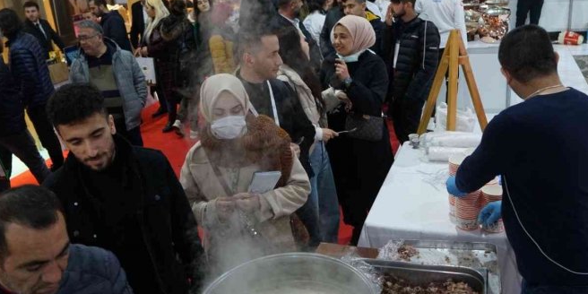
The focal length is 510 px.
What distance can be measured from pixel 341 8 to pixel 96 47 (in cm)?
265

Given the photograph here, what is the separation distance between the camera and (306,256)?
1.55 meters

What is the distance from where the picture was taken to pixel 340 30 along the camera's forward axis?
10.9 feet

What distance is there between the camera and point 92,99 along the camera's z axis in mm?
1749

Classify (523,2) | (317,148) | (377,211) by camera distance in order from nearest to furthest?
(377,211) < (317,148) < (523,2)

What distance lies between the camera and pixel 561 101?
166 cm

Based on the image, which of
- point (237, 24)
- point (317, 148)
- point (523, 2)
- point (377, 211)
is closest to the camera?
point (377, 211)

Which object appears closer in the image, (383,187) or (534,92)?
(534,92)

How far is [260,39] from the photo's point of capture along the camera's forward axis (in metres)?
2.59

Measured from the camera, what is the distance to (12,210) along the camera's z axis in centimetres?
118

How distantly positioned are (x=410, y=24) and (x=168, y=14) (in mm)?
3327

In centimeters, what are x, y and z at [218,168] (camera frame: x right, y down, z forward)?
(-32, 9, 216)

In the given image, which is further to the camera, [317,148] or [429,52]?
[429,52]

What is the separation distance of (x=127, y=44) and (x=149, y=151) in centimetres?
549

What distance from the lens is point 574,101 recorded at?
1.66m

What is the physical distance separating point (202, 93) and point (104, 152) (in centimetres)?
58

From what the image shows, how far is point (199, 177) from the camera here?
7.16 ft

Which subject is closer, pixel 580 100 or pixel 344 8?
pixel 580 100

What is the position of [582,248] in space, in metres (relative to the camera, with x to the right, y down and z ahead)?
(0.98, 0.34, 1.72)

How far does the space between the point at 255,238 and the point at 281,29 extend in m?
1.53

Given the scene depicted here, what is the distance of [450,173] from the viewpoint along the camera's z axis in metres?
2.41

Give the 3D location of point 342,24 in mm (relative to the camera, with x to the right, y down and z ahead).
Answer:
(319, -799, 3288)

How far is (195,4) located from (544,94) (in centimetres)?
502
